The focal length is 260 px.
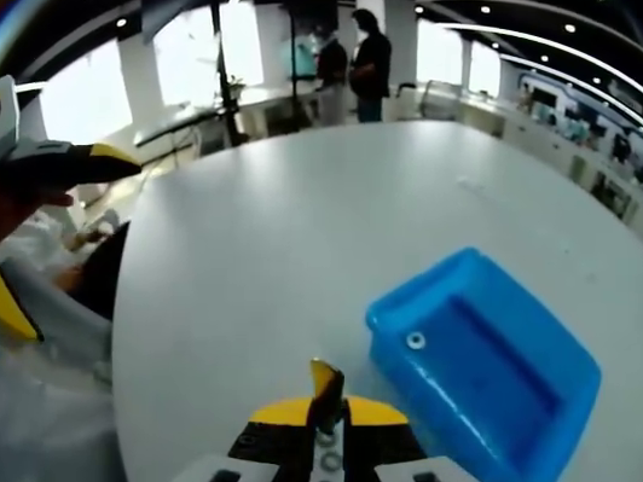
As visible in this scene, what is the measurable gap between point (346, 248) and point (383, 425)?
0.719 ft

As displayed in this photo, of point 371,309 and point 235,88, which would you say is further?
point 235,88

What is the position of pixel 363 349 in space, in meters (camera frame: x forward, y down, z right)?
(0.184, 0.084, 0.033)

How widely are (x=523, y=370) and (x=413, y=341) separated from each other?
0.107 meters

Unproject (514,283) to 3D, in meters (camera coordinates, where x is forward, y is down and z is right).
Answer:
(0.158, 0.029, 0.152)

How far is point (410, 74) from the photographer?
3.082 m

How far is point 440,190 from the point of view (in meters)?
0.388

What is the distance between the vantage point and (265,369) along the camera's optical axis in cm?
17.5

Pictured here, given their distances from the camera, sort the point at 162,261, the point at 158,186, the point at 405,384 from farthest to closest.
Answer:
the point at 158,186 → the point at 162,261 → the point at 405,384

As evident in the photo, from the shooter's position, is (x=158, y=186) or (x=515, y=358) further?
(x=158, y=186)

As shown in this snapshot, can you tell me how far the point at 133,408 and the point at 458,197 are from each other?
496 millimetres

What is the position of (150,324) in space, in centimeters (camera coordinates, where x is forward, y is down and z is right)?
(20.8, 7.9, -17.6)

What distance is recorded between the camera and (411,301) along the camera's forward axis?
18.0cm

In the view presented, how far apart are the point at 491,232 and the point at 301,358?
29.4 cm

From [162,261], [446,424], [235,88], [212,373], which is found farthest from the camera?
[235,88]

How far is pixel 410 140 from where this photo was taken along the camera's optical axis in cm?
61.5

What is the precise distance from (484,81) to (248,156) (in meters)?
5.488

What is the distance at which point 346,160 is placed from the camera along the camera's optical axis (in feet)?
1.623

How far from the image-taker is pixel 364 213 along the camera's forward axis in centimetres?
33.5

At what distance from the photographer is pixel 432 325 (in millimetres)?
192

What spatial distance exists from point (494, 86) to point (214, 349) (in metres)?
5.990

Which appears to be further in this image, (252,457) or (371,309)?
(371,309)

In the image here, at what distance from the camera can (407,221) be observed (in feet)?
1.041
